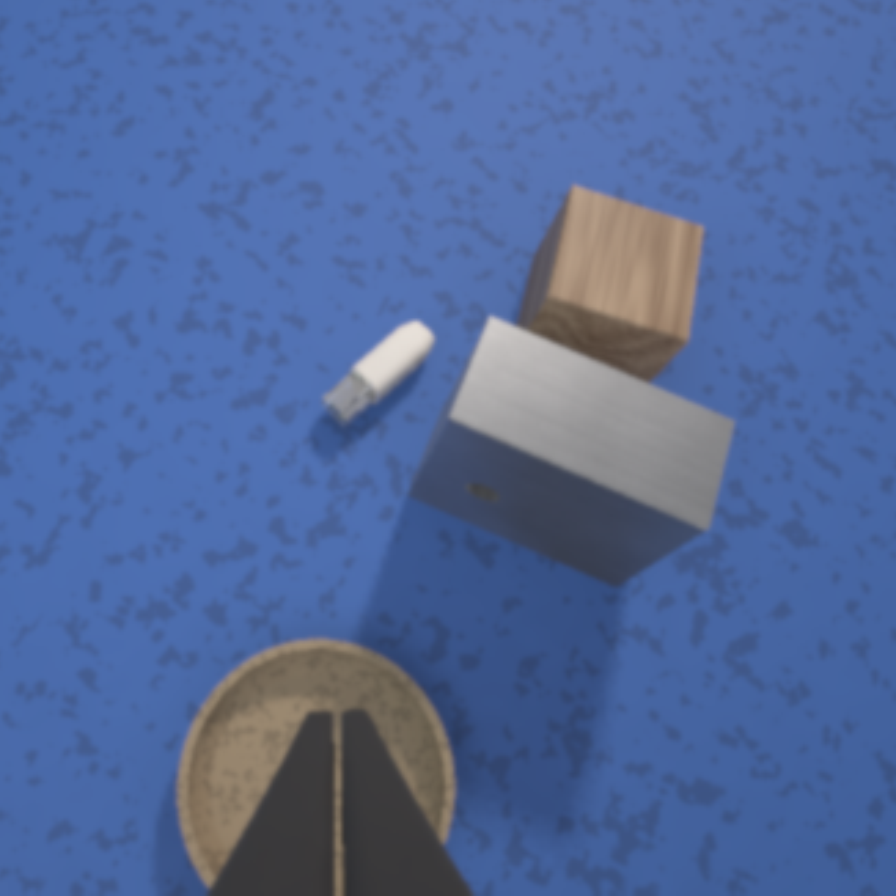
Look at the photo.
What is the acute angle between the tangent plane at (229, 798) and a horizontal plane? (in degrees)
0
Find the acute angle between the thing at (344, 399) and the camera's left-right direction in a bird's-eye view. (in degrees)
48
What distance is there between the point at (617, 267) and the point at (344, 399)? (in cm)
10.4
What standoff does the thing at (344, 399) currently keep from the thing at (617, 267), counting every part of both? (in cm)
3.0
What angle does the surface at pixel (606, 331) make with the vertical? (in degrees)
1
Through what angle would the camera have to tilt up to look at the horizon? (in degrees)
65
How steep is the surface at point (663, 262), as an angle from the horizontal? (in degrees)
0
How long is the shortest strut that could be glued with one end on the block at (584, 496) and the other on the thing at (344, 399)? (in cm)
1.7
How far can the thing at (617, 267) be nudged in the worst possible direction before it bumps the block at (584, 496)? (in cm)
2.9
